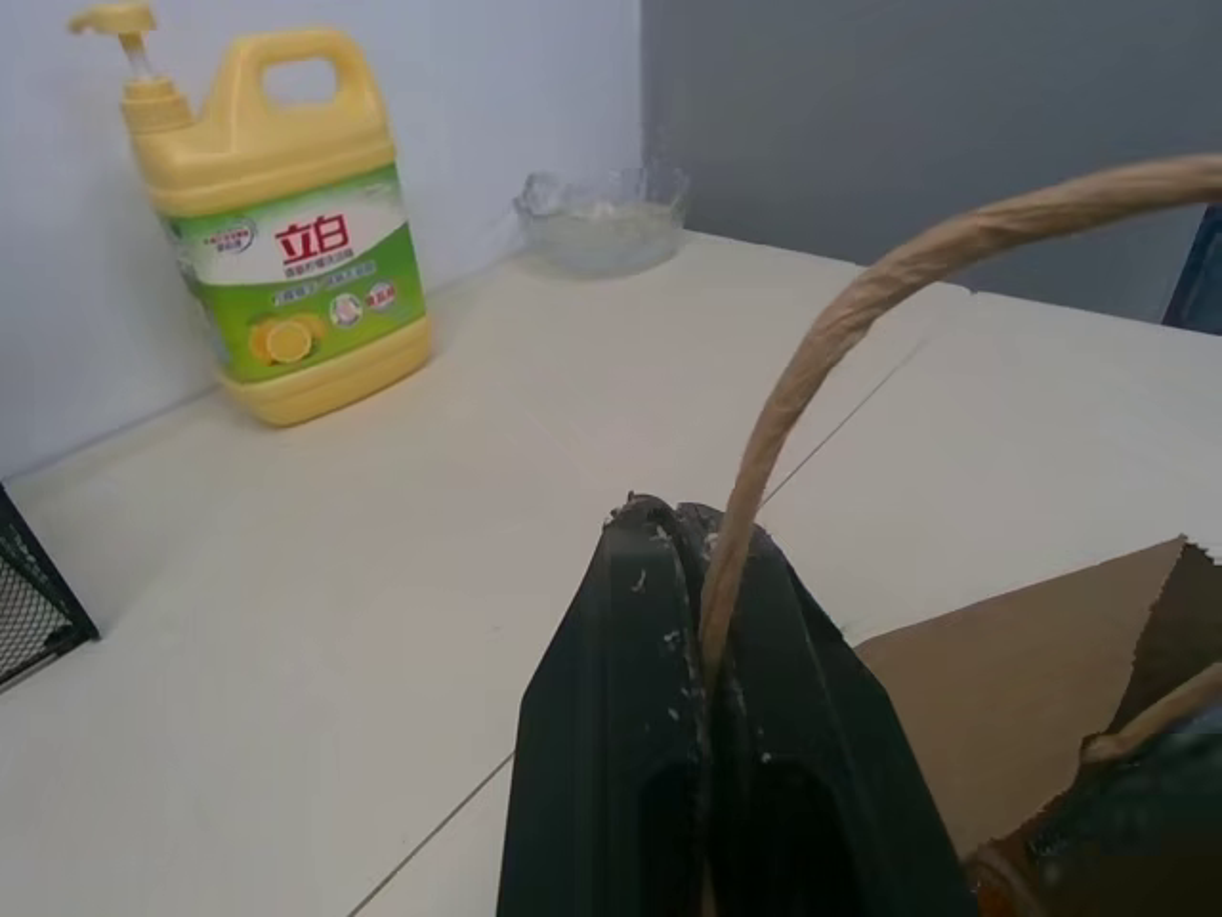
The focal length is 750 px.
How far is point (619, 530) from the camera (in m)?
0.082
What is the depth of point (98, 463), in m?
0.507
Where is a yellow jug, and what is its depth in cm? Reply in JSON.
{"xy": [277, 199], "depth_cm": 44.2}
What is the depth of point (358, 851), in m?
0.271
